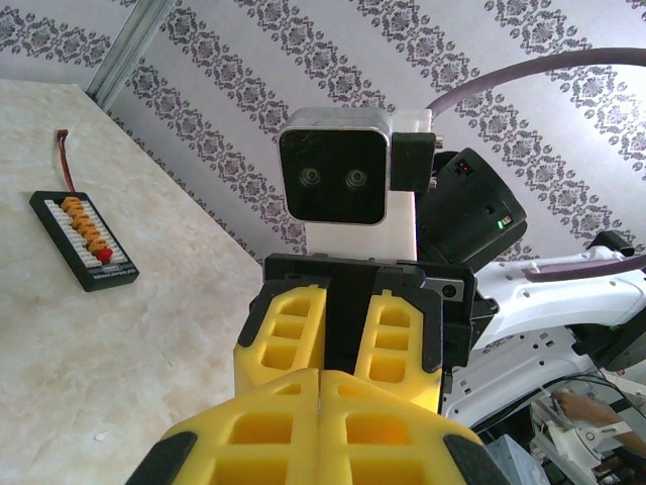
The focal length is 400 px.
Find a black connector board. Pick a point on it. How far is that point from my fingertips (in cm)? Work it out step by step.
Where the fingertips would meet: pixel (319, 390), depth ≈ 9.4 cm
Black connector board: pixel (68, 214), depth ≈ 48.5 cm
Ahead = object depth - fingertip depth = 48.5 - 9.4 = 39.1 cm
Right of the fingertips ≈ -30.7 cm
Down from the fingertips ≈ -7.3 cm
Total distance = sqrt(ahead^2 + right^2 + down^2) = sqrt(39.1^2 + (-30.7)^2 + (-7.3)^2) = 50.2 cm
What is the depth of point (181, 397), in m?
0.442
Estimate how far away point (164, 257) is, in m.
0.584
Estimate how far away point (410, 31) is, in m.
0.659
